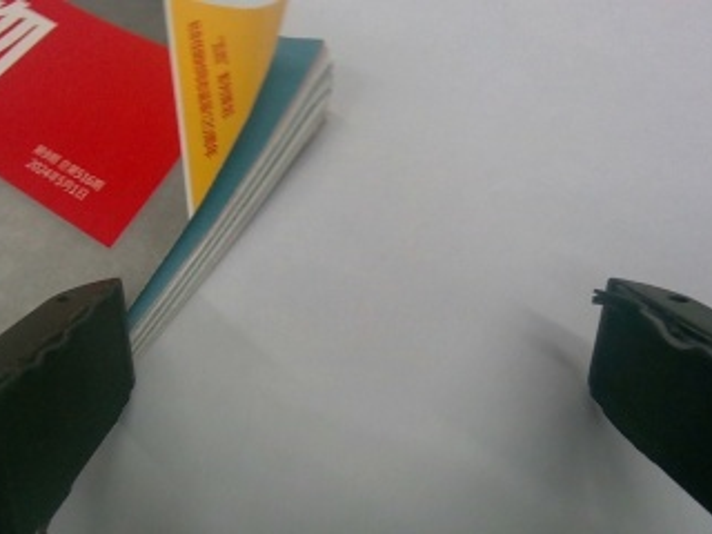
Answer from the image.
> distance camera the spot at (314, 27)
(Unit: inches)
5.3
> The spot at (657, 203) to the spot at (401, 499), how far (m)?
0.093
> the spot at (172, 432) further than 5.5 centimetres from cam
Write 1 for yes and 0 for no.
1
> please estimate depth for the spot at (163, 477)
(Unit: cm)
8.6
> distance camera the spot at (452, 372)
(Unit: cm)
10.0
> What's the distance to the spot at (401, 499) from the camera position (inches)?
3.5
